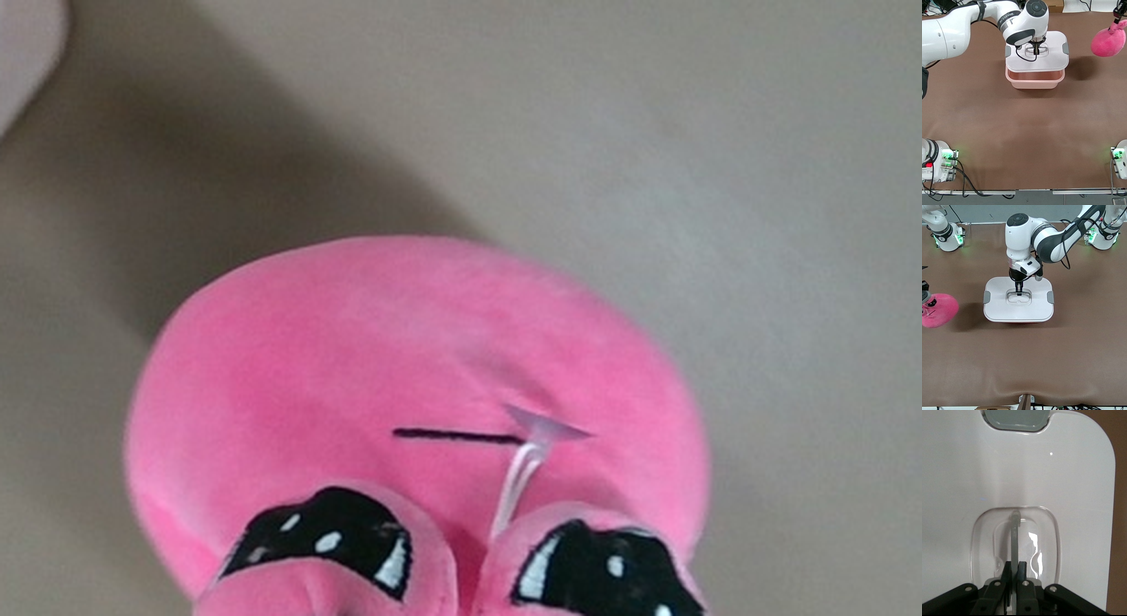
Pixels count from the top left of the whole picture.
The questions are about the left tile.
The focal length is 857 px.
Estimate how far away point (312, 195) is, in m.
0.487
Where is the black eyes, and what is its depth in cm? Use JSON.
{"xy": [320, 535], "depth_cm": 17.0}
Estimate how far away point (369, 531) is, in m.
0.173
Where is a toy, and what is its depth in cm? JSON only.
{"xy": [421, 399], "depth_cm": 21.0}
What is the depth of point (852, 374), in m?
0.484
